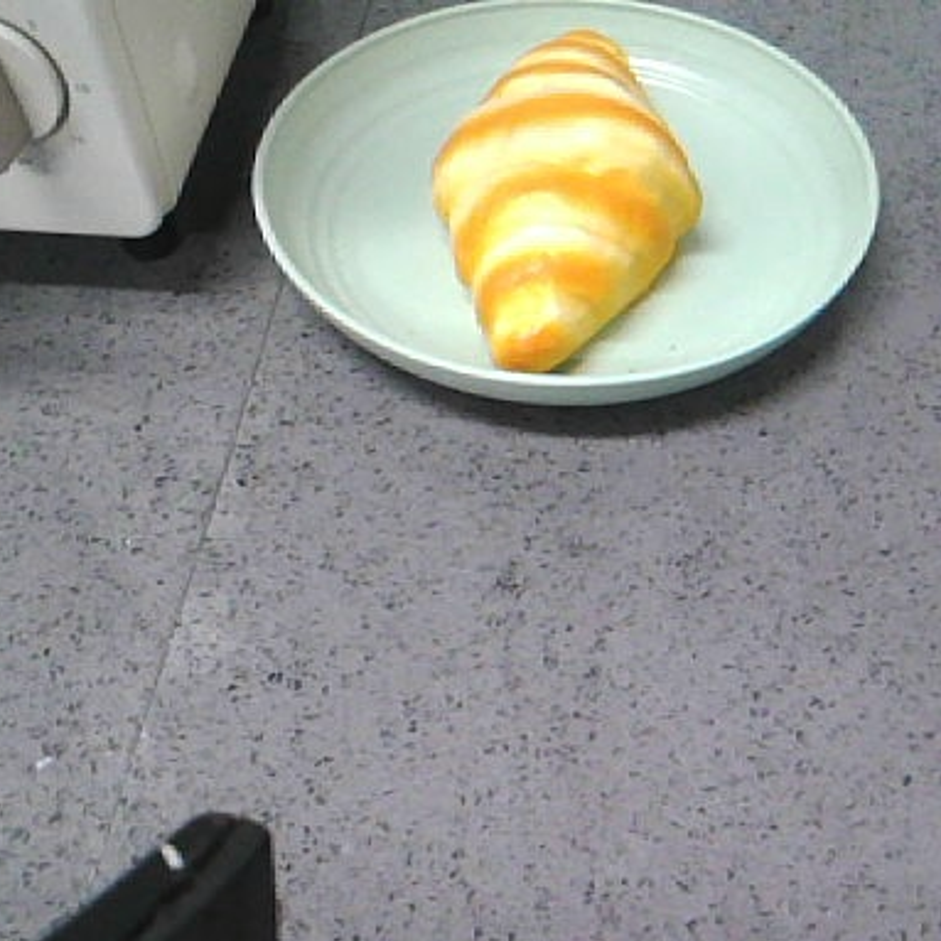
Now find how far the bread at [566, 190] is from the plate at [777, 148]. 4.1 in
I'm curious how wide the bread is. 3.0 in
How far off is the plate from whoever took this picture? 16.5 in
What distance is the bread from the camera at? 13.9 in
